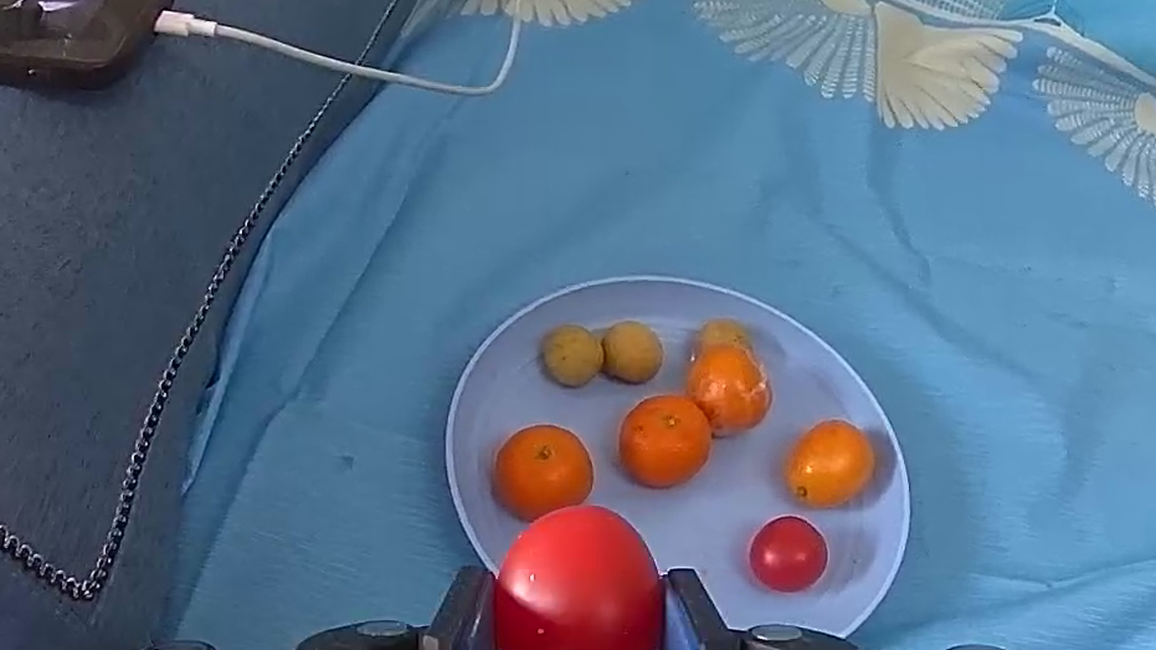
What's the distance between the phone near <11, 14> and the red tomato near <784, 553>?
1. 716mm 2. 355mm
2.
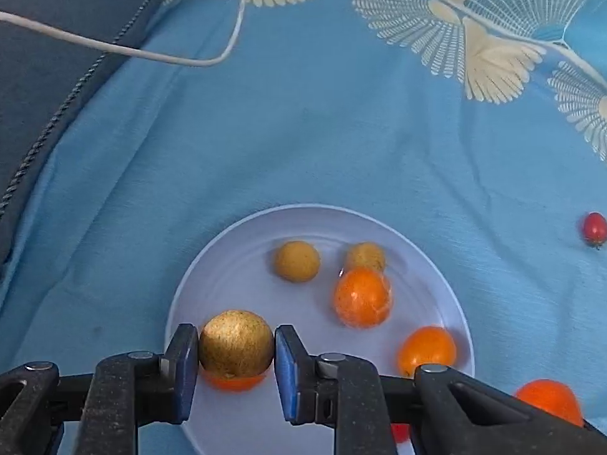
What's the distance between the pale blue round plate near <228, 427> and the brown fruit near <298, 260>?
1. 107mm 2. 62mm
1.
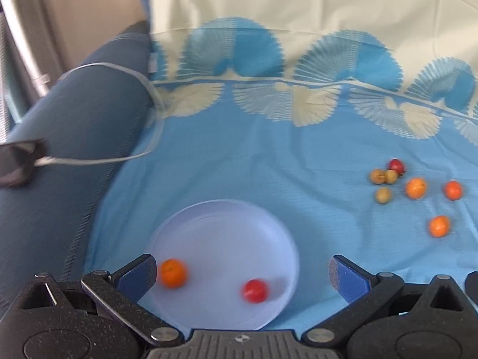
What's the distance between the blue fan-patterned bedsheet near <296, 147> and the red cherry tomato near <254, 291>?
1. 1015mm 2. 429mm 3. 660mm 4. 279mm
4.
